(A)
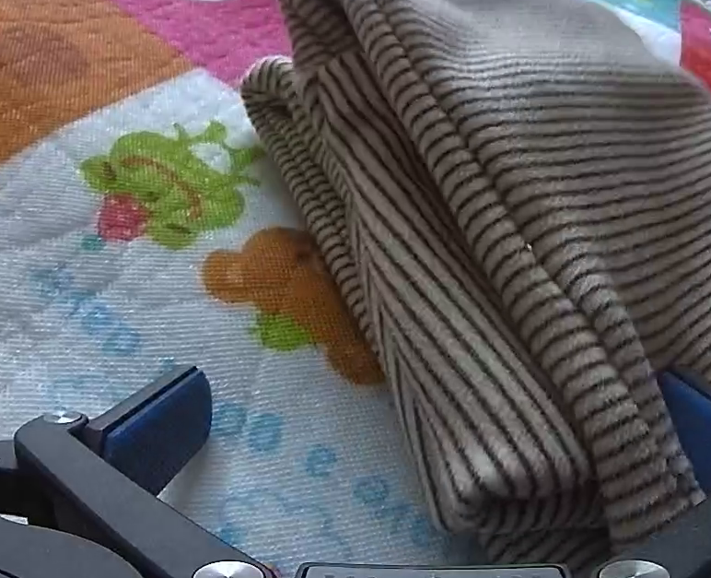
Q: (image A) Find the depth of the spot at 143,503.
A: 0.079 m
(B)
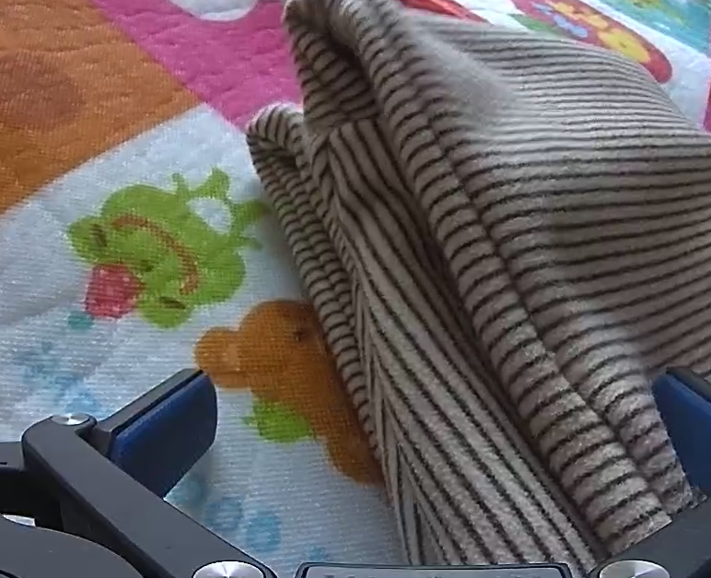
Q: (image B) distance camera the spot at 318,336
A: 0.189 m
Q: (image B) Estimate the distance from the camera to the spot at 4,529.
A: 0.070 m
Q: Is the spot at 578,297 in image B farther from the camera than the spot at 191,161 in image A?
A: nope
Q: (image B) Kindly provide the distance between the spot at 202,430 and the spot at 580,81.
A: 0.126 m
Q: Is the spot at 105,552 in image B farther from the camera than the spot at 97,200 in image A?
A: nope
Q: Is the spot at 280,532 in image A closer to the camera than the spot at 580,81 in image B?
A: yep
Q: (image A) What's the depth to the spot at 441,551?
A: 0.135 m
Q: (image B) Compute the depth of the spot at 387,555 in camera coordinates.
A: 0.148 m
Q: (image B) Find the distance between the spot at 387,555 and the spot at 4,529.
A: 0.097 m
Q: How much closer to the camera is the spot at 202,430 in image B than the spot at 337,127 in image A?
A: 0.023 m
